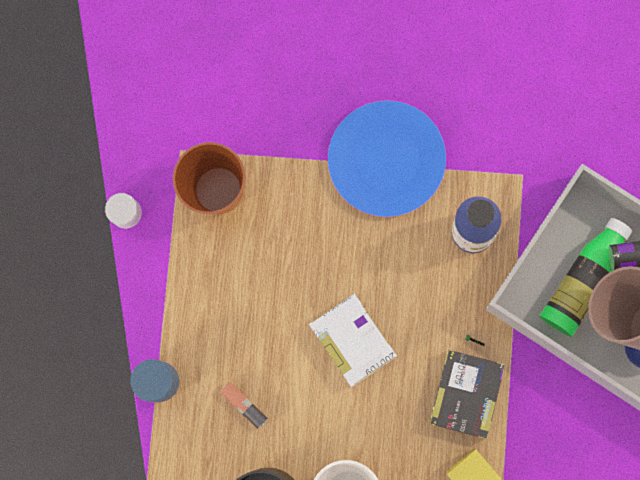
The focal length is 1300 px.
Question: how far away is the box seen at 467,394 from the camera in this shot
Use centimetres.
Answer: About 156 cm

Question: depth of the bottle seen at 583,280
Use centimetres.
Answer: About 155 cm

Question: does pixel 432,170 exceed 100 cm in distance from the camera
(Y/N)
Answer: Y

